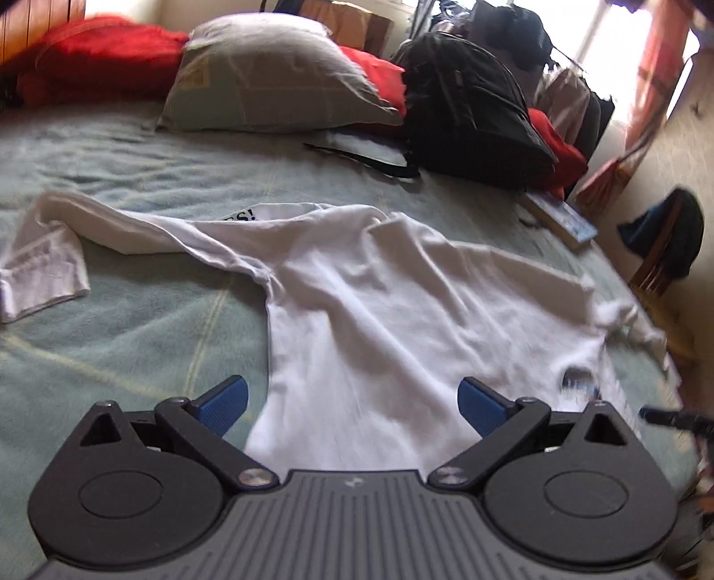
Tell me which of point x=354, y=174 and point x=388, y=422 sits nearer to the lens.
Point x=388, y=422, I think.
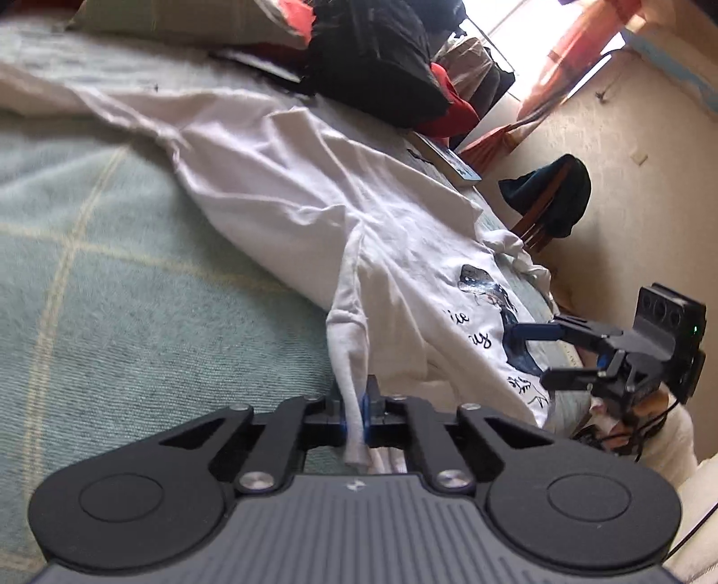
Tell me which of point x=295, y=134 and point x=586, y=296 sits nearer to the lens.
Point x=295, y=134, I think.
